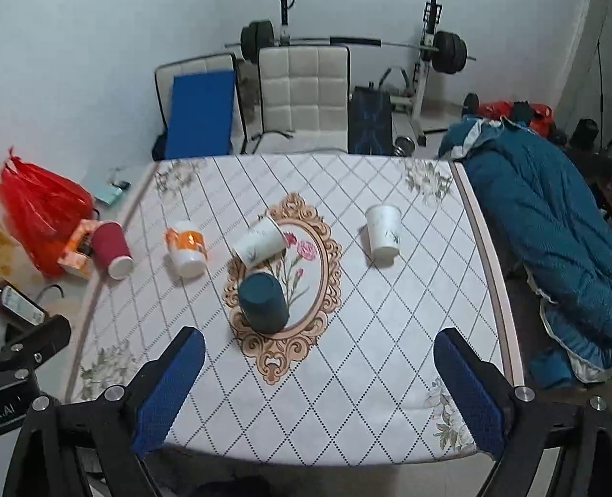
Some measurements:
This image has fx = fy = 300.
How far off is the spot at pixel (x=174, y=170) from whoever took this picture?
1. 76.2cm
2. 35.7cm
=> 1
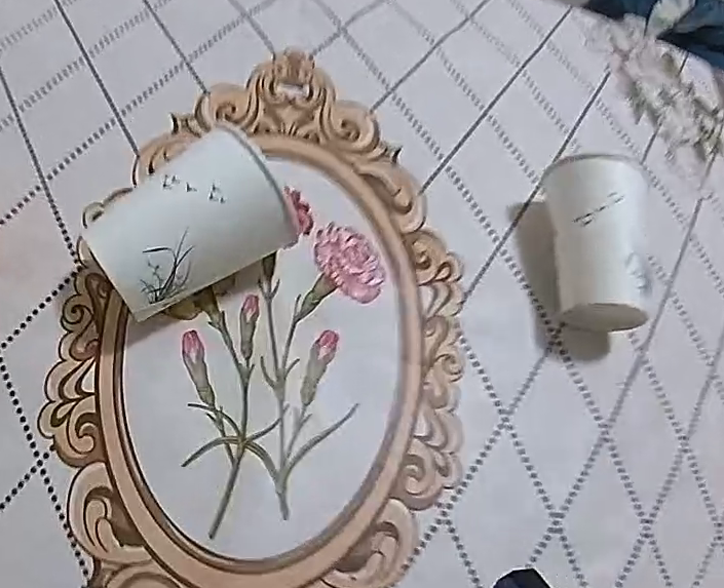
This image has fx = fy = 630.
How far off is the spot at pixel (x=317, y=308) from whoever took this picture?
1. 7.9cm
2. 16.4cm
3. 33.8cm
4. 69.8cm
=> 3
